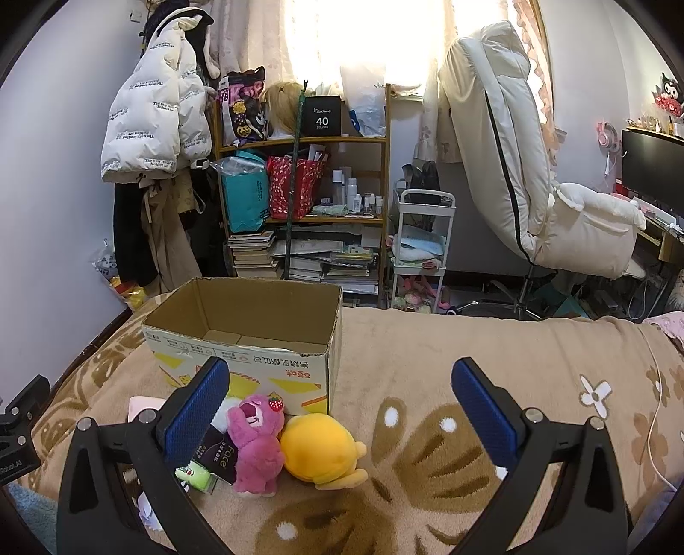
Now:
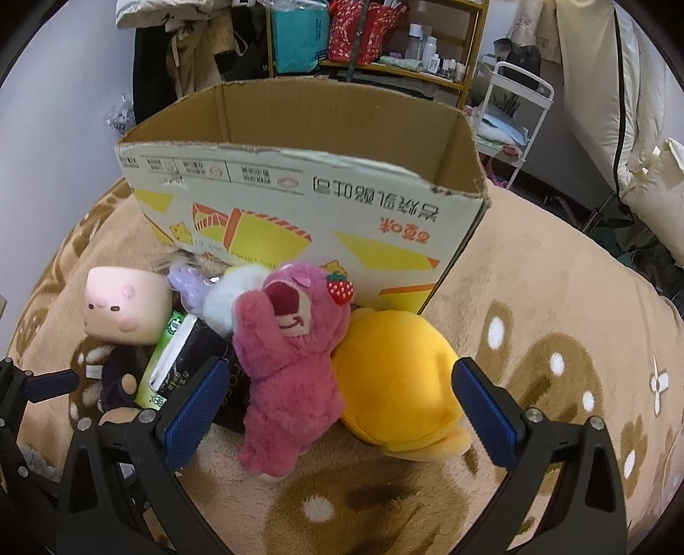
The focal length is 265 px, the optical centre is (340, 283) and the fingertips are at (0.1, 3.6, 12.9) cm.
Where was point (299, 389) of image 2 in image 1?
[260, 448]
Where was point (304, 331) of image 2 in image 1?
[260, 424]
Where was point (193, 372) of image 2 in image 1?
[207, 448]
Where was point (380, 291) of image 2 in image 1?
[301, 404]
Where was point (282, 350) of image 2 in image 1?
[250, 432]
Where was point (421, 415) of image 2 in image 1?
[326, 460]
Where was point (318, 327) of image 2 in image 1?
[266, 422]
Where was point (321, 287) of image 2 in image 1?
[266, 404]
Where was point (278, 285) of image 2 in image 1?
[246, 405]
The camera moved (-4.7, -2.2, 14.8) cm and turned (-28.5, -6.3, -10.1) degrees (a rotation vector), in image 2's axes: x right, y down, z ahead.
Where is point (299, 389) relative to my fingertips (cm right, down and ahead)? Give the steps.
Same point in image 1: (260, 448)
Lens distortion: too large to triangulate
Estimated depth ≈ 10.9 cm
Right of the camera ≈ -1.8 cm
Down from the camera ≈ 4.7 cm
From the fingertips = (right, down, depth) - fingertips = (-1.8, 4.7, 10.9) - (0.1, 3.6, 12.9) = (-1.9, 1.1, -2.0) cm
Would closing now pinch that exact spot? yes
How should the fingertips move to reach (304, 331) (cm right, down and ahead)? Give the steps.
Same point in image 1: (260, 424)
Lens distortion: too large to triangulate
Estimated depth ≈ 12.0 cm
Right of the camera = (x - centre x) · depth / focal length = (304 - 340) · 12.0 / 265 = -1.6 cm
Down from the camera = (y - centre y) · depth / focal length = (331 - 283) · 12.0 / 265 = 2.2 cm
From the fingertips = (right, down, depth) - fingertips = (-1.6, 2.2, 12.0) - (0.1, 3.6, 12.9) = (-1.7, -1.4, -0.9) cm
Would closing now pinch that exact spot? maybe
